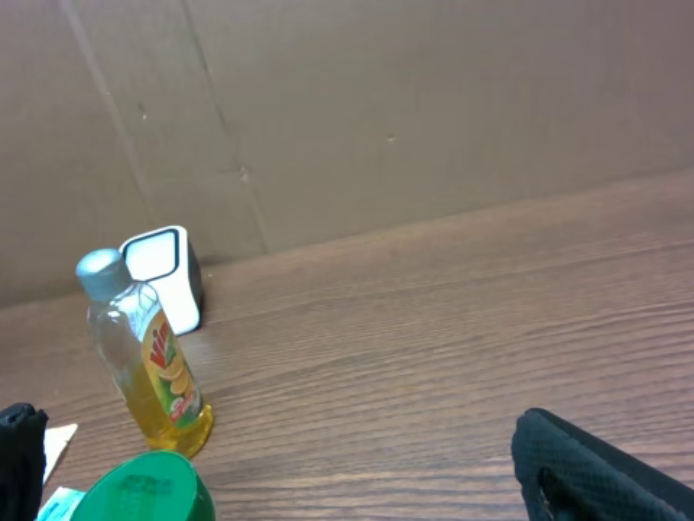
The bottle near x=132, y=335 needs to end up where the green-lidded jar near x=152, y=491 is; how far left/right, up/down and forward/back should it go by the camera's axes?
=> 3.9cm to the right / 6.2cm down / 8.7cm back
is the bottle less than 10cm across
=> yes
